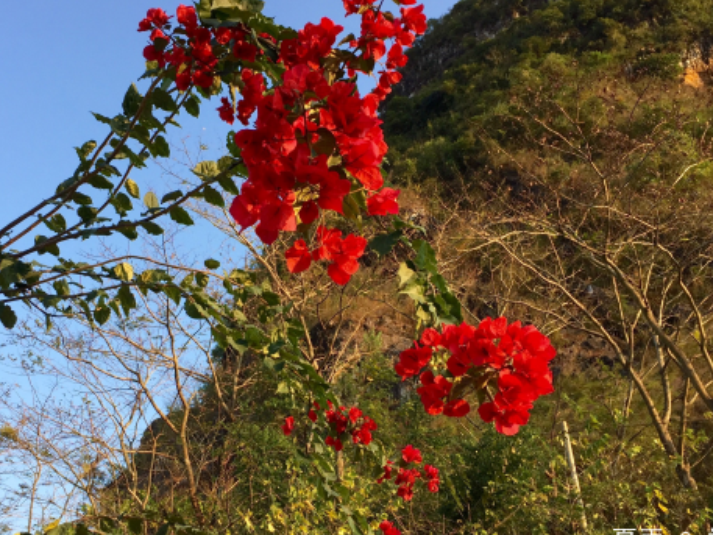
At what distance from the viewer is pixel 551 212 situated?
5.22 m

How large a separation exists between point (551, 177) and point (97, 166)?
20.5 feet

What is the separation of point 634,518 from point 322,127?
3588mm

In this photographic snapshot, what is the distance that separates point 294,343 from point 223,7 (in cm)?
70

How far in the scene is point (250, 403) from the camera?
674 cm

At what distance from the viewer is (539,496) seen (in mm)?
3715

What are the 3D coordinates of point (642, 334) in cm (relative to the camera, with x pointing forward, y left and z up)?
(706, -310, -74)

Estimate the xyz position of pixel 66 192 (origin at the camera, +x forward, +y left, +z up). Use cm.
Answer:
(115, 56, 14)

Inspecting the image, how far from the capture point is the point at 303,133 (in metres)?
0.74

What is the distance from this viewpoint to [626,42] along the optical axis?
1646cm

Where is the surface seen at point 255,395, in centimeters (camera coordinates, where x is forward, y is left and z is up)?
(689, 115, -145)

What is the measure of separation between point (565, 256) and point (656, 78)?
26.3 ft

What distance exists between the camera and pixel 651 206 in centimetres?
539

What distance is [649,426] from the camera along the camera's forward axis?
571 centimetres

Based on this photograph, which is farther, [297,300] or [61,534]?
[297,300]

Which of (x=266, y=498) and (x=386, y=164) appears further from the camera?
(x=266, y=498)

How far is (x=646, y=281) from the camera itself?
5030mm

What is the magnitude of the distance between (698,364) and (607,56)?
934 centimetres

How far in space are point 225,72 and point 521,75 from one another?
44.7 feet

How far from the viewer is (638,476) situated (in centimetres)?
415

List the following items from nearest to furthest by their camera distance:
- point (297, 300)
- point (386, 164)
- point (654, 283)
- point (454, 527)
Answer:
1. point (386, 164)
2. point (454, 527)
3. point (297, 300)
4. point (654, 283)

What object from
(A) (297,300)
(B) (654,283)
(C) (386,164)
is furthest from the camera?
(B) (654,283)

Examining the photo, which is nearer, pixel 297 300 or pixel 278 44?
pixel 278 44
